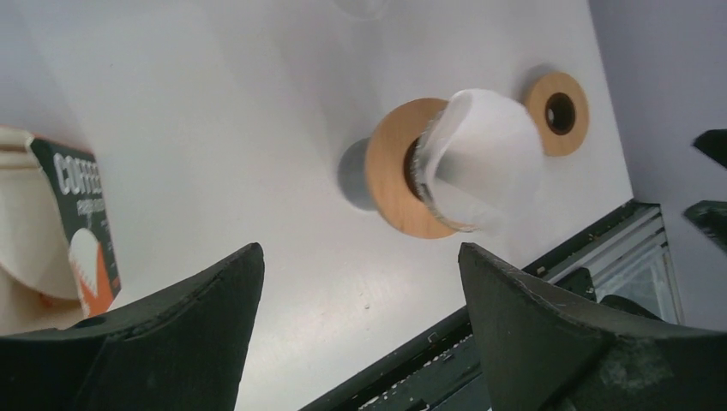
Question: What depth would a depth sensor at the camera report for the collar at (389,175)?
[a] 30 centimetres
[b] 52 centimetres
Answer: [a] 30 centimetres

Question: How much distance separates the camera from the surface at (104,56)?
[a] 34 centimetres
[b] 18 centimetres
Answer: [a] 34 centimetres

Question: Please tell me the depth of the filter at (484,157) as seen from the camera.
[a] 25 centimetres
[b] 74 centimetres
[c] 51 centimetres
[d] 36 centimetres
Answer: [a] 25 centimetres

Question: Determine whether the surface at (170,113) or the surface at (82,265) is closer to the camera.
[a] the surface at (170,113)
[b] the surface at (82,265)
Answer: [b] the surface at (82,265)

Question: what depth is the surface at (399,175) at
[a] 48 centimetres
[b] 30 centimetres
Answer: [b] 30 centimetres

